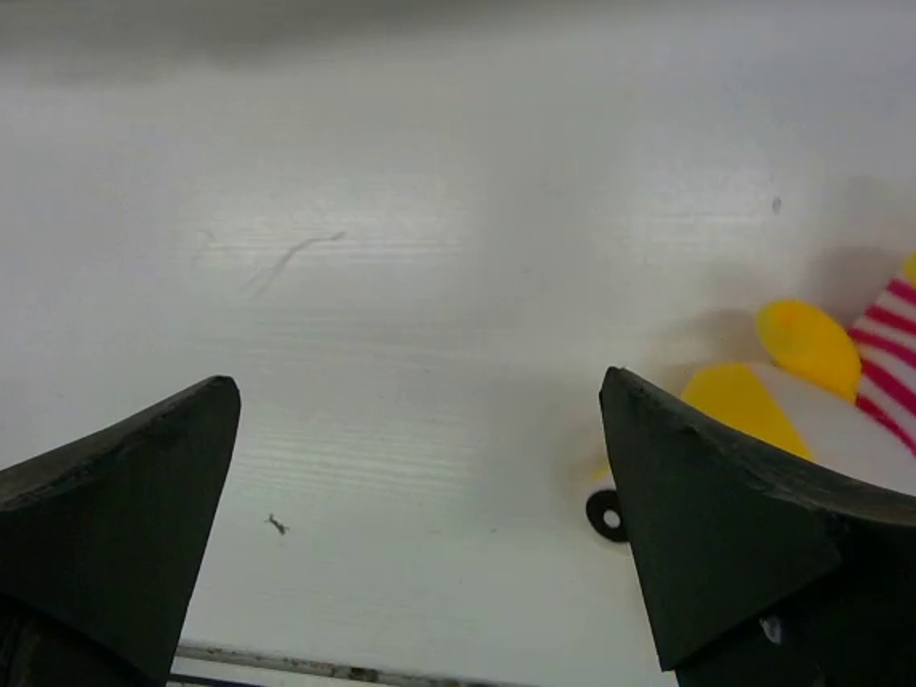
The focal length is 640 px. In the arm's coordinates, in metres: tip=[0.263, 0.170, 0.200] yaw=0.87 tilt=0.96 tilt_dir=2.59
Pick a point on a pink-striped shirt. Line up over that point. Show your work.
Pink-striped shirt: pixel (902, 335)
Going straight down, the gripper lands at: (504, 369)
Error right in the picture ≈ 0.149 m
Error up in the picture ≈ 0.012 m
Picture right, in the arm's axes = (cos(yaw), sin(yaw)) = (cos(0.87), sin(0.87)) = (0.645, 0.764)
Picture up, in the arm's axes = (-sin(yaw), cos(yaw)) = (-0.764, 0.645)
Move = error right × picture right + error up × picture up = 0.149 × (0.645, 0.764) + 0.012 × (-0.764, 0.645) = (0.087, 0.122) m
New position = tip + move = (0.263, 0.170) + (0.087, 0.122) = (0.350, 0.292) m
Distance to move = √(0.087² + 0.122²) = 0.150 m
Lined up to begin with (within 0.02 m)? 0.150 ≥ 0.02, so no
